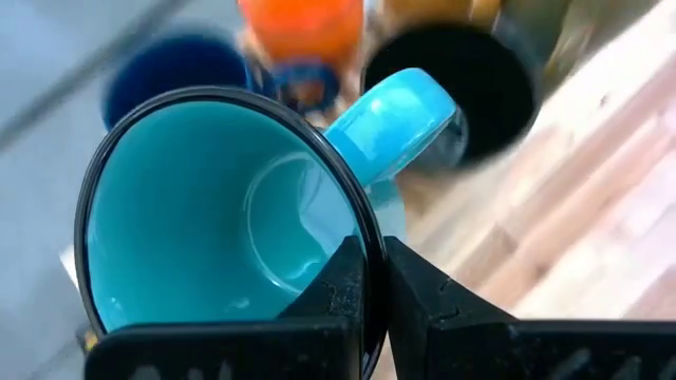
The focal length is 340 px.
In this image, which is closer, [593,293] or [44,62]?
[593,293]

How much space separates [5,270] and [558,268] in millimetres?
2185

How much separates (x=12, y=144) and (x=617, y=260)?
8.222 feet

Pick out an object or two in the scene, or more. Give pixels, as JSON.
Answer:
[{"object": "teal mug", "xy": [228, 211]}]

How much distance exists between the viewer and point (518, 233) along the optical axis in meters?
0.470

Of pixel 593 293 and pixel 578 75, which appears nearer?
pixel 593 293

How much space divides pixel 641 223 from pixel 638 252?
0.042 meters

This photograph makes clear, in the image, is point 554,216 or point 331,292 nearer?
point 331,292

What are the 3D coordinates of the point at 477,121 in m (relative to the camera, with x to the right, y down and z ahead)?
(0.140, -0.073, 0.348)

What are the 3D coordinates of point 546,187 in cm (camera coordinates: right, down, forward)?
(29.4, -0.8, 48.5)

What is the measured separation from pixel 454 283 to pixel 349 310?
25 millimetres

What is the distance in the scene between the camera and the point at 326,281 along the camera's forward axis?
0.074 m

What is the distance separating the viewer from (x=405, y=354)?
0.242 feet

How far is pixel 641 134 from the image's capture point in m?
0.498

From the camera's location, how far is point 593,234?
46.0 centimetres

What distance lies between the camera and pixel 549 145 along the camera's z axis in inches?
19.85

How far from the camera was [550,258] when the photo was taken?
45.6cm

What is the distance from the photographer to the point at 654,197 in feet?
1.533
